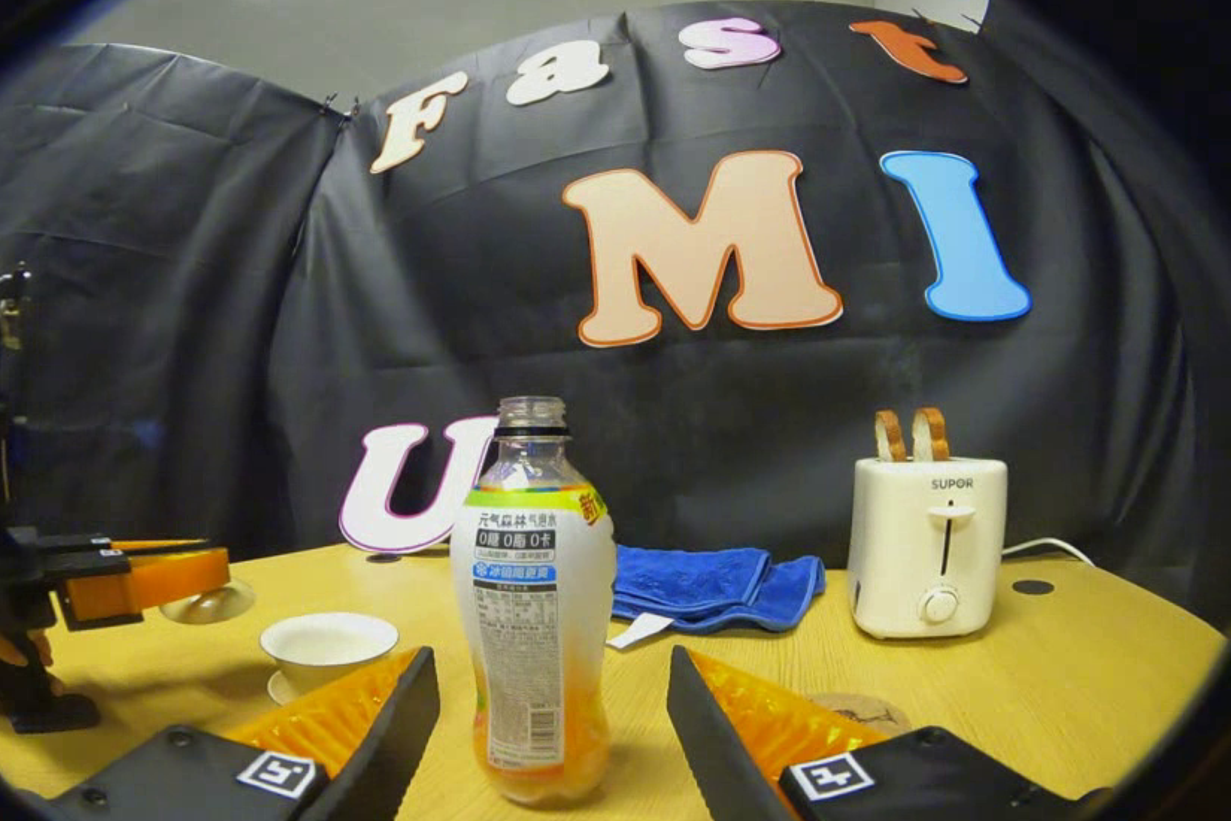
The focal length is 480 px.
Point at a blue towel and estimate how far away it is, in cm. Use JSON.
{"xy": [785, 588], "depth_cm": 47.3}
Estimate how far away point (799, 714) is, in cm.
9.0
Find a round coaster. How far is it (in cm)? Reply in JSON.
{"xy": [858, 708], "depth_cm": 22.0}
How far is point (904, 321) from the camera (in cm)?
49.3
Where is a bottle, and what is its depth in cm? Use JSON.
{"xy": [534, 547], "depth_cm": 14.6}
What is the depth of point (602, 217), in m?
0.694
